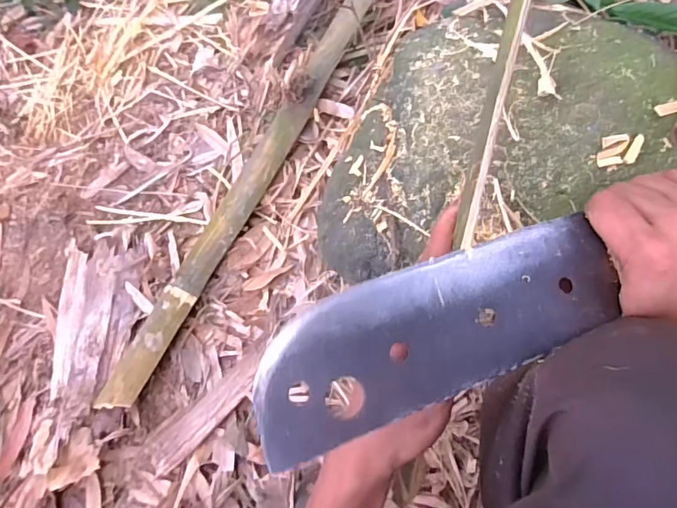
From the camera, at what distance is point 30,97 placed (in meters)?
1.311

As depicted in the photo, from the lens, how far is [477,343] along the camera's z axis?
0.256m

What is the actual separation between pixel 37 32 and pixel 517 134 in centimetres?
144.5

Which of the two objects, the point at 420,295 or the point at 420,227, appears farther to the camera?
the point at 420,227

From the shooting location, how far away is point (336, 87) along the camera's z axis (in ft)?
3.396

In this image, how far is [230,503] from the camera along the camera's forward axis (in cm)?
77.6

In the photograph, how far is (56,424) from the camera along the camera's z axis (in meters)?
0.853

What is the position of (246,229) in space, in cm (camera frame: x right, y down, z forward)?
(-17.5, -4.9, 95.1)

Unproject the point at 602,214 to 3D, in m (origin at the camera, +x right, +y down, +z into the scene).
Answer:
(0.152, -0.023, 0.260)

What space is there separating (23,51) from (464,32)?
4.275 ft

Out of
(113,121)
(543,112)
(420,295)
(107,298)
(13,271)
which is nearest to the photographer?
(420,295)

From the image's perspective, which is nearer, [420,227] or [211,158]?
[420,227]

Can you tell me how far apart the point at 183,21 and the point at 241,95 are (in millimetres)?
364

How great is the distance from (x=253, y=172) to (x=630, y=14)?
0.694 meters

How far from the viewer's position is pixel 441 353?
0.253m

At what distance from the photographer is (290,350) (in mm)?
241

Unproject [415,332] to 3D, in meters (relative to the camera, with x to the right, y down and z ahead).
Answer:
(0.041, 0.041, 0.252)

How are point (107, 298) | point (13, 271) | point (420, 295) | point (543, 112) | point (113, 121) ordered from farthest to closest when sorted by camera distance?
point (113, 121) → point (13, 271) → point (107, 298) → point (543, 112) → point (420, 295)

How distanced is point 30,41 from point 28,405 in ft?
3.276

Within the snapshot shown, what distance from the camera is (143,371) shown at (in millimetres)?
869

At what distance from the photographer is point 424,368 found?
250 millimetres

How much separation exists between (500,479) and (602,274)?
0.143 metres

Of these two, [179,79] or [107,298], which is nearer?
[107,298]
